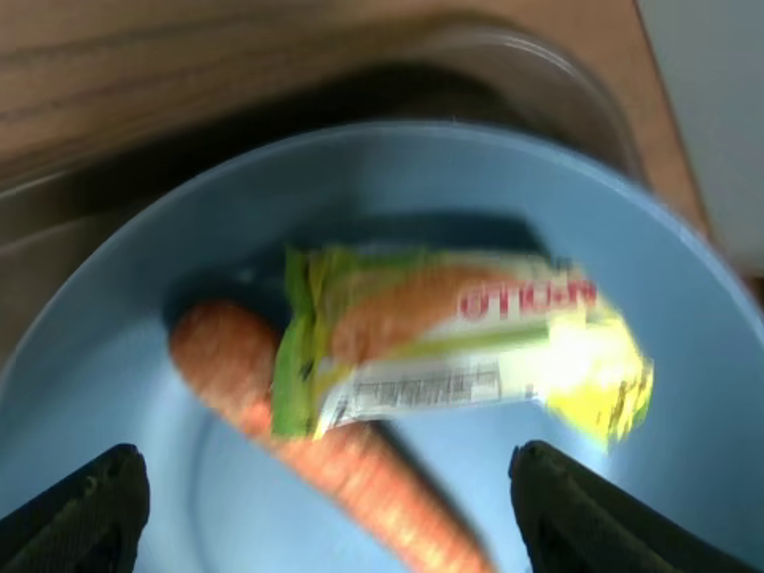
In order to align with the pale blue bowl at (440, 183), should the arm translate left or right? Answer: right
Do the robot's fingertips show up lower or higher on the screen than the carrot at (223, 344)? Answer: Lower.
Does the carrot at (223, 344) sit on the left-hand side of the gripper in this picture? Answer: Yes.
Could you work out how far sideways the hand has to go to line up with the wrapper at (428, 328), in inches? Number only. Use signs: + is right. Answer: +1.0
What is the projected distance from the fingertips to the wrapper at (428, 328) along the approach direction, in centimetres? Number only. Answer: 3.4
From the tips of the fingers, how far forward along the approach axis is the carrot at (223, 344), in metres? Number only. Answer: 0.042
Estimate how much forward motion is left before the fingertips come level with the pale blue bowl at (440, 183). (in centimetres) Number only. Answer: 6.6
